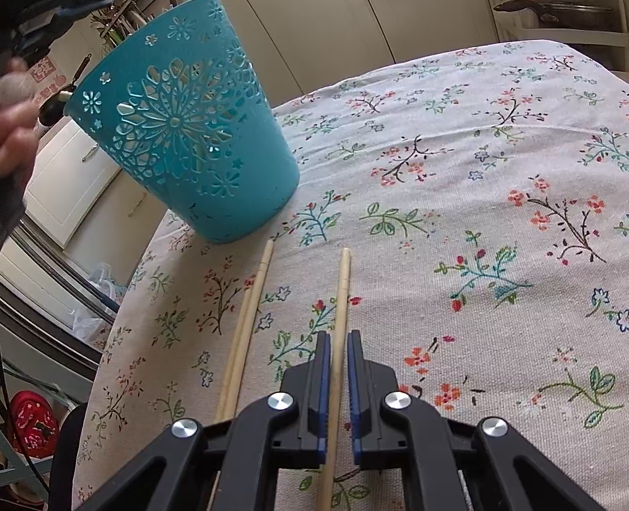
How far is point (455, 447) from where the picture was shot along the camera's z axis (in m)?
0.06

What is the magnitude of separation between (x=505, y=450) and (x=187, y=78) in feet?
0.67

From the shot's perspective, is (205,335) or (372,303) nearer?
(372,303)

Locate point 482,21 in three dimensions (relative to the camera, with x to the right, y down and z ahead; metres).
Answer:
(0.498, -0.740, 0.640)

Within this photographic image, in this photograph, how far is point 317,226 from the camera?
0.19m

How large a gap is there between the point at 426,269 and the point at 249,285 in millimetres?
106

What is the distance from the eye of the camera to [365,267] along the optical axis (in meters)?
0.15

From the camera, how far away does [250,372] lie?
145 millimetres

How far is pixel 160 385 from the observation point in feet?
0.56

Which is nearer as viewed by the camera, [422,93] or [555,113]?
[555,113]

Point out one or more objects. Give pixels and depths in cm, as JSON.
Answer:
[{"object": "pale wooden chopstick", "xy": [341, 292], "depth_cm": 14.8}, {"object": "cream tablecloth", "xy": [514, 181], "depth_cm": 13.7}, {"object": "teal cut-out cup", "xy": [179, 142], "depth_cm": 16.0}]

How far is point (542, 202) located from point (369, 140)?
14.3cm

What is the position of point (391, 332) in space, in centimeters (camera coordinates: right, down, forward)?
(3.2, 3.3, 12.4)

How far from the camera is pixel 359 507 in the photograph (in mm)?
83

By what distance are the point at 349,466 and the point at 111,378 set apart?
209mm

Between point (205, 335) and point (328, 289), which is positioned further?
point (205, 335)

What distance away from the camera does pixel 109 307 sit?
2.060 feet

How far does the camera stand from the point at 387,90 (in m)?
0.27
